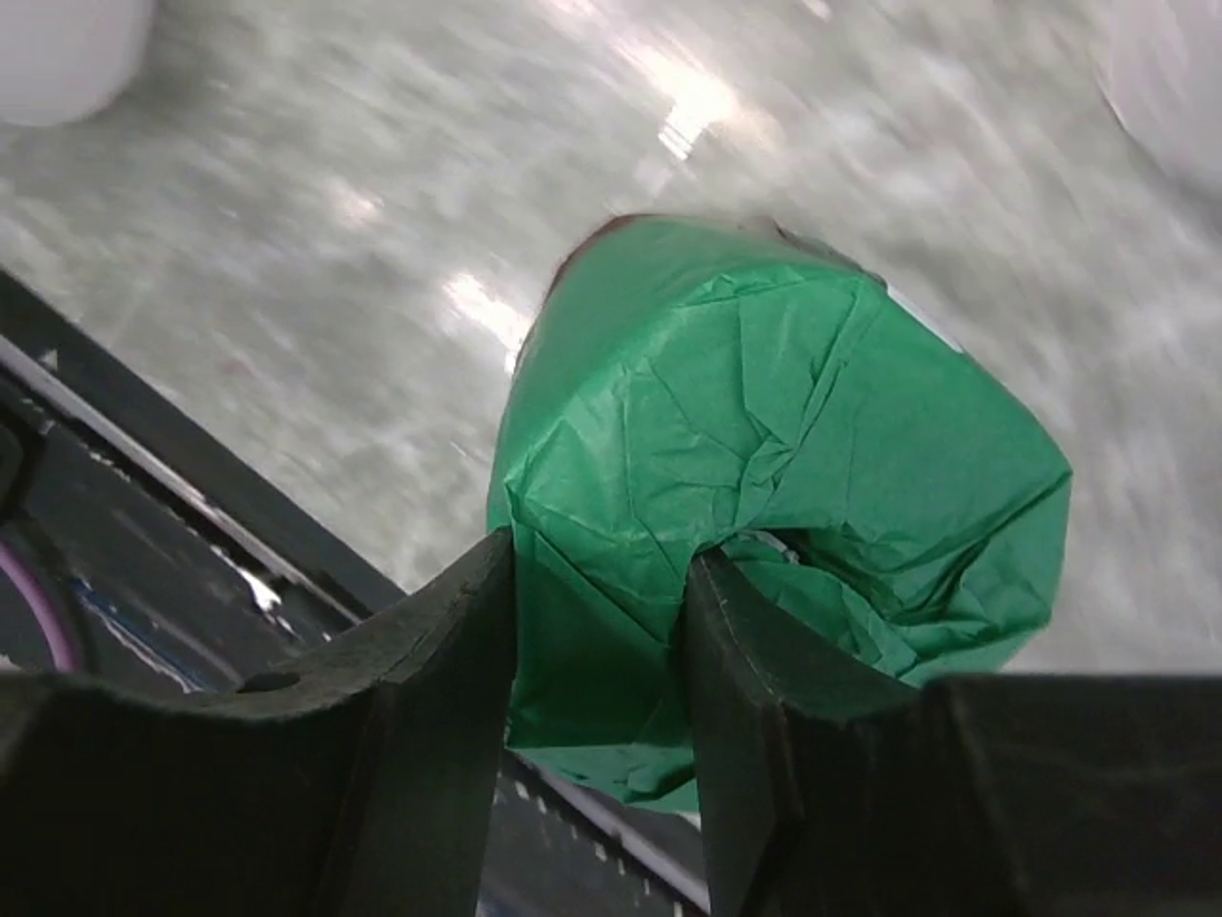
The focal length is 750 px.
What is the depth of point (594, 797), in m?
0.314
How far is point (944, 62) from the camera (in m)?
0.225
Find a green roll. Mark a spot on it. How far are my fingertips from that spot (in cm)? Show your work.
Where the fingertips would meet: pixel (599, 548), depth ≈ 14.9 cm
Green roll: pixel (728, 386), depth ≈ 12.9 cm
Forward = object depth − fingertip depth = 12.9 − 14.9 = -2.0 cm
Right of the fingertips ≈ 2.3 cm
Down from the fingertips ≈ -3.0 cm
Straight-line distance = √(forward² + right² + down²) = √((-2.0)² + 2.3² + (-3.0)²) = 4.3 cm
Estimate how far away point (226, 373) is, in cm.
29.6
